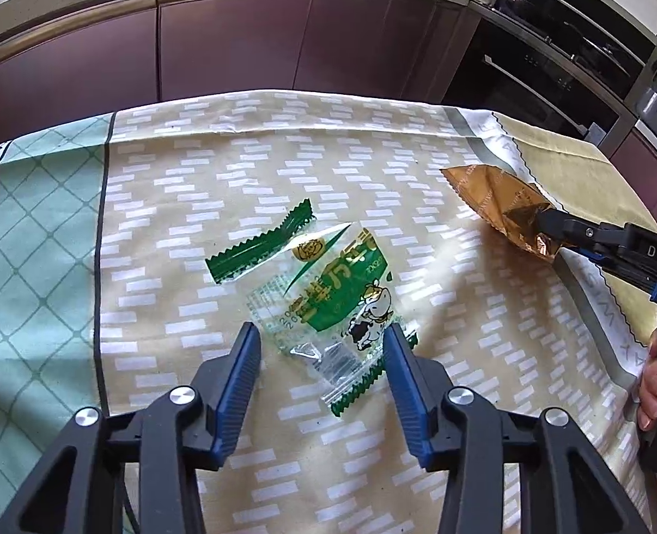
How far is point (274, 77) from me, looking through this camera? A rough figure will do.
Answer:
Relative to the camera, point (274, 77) sits at a depth of 62 cm.
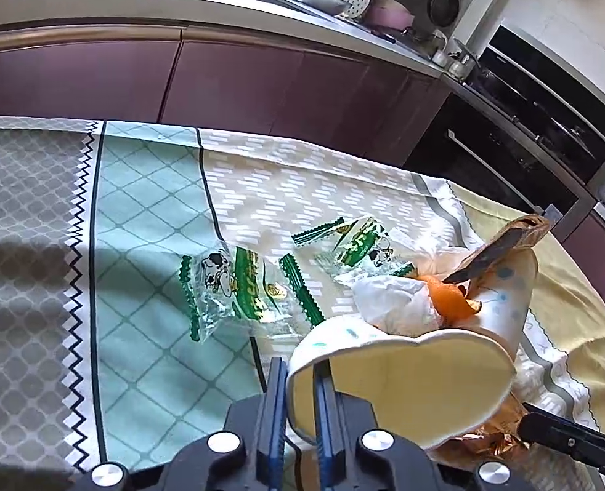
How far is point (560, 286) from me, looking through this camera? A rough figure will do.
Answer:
Relative to the camera, point (560, 286) sits at a depth of 46 cm.
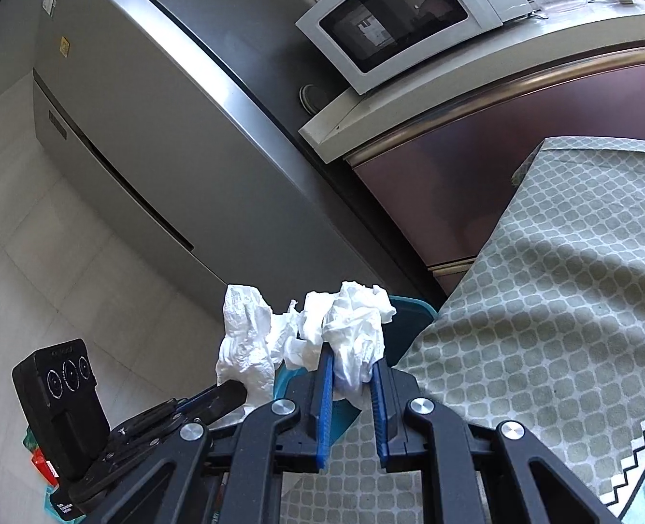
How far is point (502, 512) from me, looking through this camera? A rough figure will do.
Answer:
Relative to the camera, point (502, 512) sits at a depth of 4 cm.
